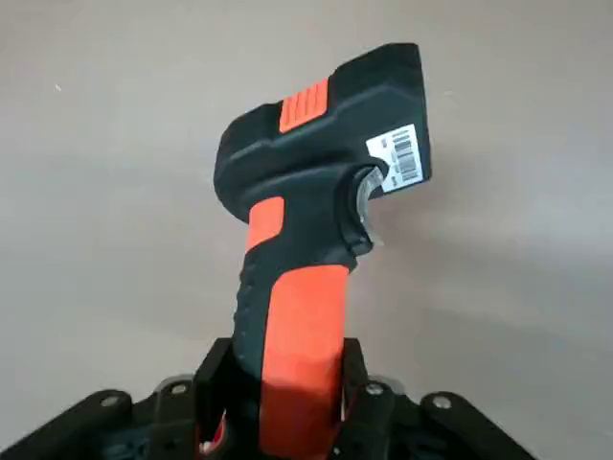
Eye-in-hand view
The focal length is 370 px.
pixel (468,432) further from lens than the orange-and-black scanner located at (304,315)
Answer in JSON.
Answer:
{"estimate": false}
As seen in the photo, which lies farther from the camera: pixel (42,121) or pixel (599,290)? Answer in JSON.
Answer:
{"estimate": "pixel (42,121)"}
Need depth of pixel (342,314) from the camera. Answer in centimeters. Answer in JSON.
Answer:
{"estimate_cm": 13}
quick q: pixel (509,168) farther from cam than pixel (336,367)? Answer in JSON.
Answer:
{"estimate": true}
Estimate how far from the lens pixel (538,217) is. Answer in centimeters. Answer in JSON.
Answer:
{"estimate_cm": 29}
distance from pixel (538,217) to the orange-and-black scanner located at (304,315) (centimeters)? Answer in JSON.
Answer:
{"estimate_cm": 25}
